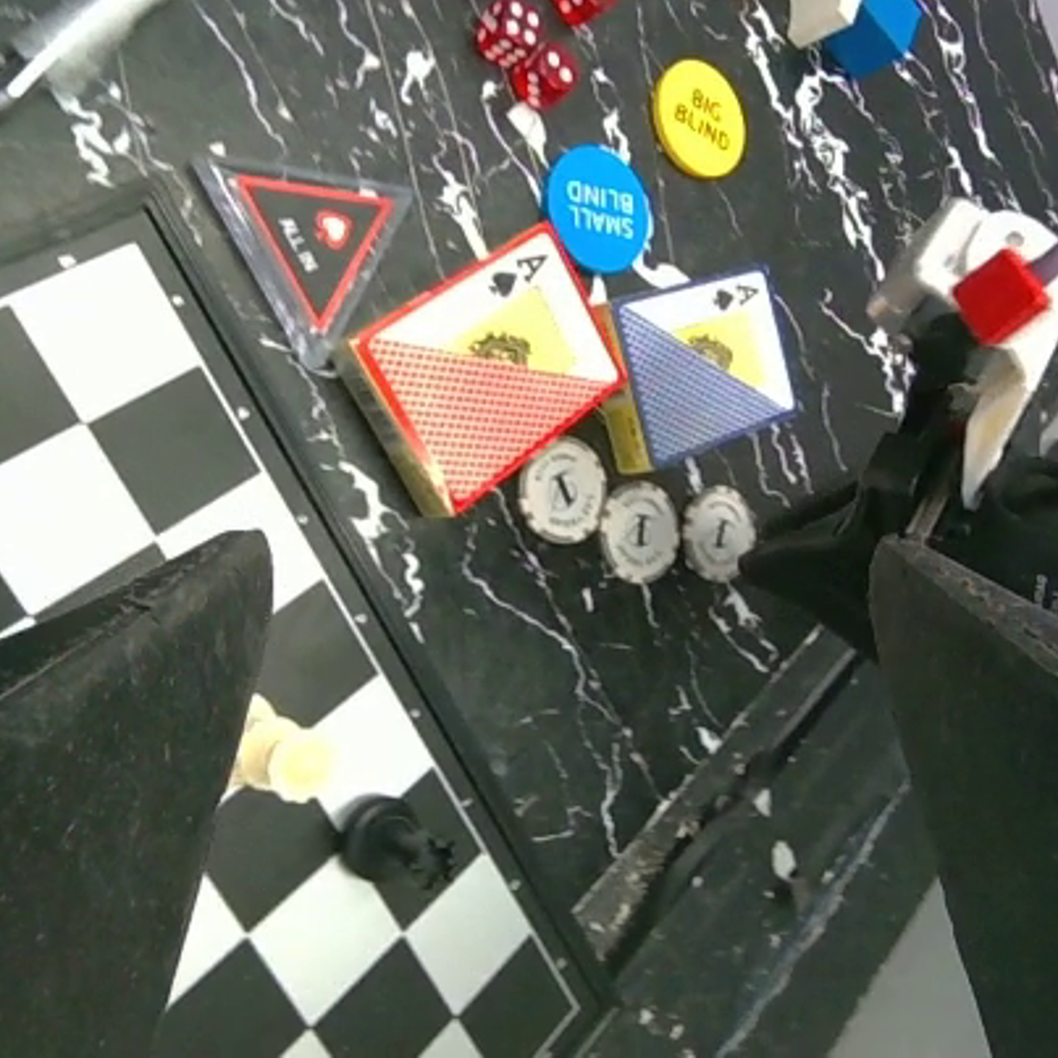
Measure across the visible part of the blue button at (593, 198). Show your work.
True span ≈ 4.9 cm
Edge pixels: (569, 154), (630, 264)
Span in pixels = sqrt((630 - 569)^2 + (264 - 154)^2) = 126 px
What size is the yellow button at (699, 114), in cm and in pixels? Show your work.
True span ≈ 5.2 cm
Edge pixels: (699, 61), (699, 177)
Span in pixels = 177 - 61 = 116 px
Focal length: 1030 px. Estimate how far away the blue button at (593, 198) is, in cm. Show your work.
Distance from the camera = focal length * true span / span in pixels = 1030 * 4.9 / 126 = 40.1 cm
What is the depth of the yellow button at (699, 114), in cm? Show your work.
Distance from the camera = focal length * true span / span in pixels = 1030 * 5.2 / 116 = 46.2 cm
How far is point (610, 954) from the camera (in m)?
0.387
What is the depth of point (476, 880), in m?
0.329
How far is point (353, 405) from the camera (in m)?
0.336
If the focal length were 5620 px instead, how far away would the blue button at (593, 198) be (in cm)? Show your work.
Distance from the camera = focal length * true span / span in pixels = 5620 * 4.9 / 126 = 218.6 cm
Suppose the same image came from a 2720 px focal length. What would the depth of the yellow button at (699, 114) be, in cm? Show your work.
Distance from the camera = focal length * true span / span in pixels = 2720 * 5.2 / 116 = 121.9 cm
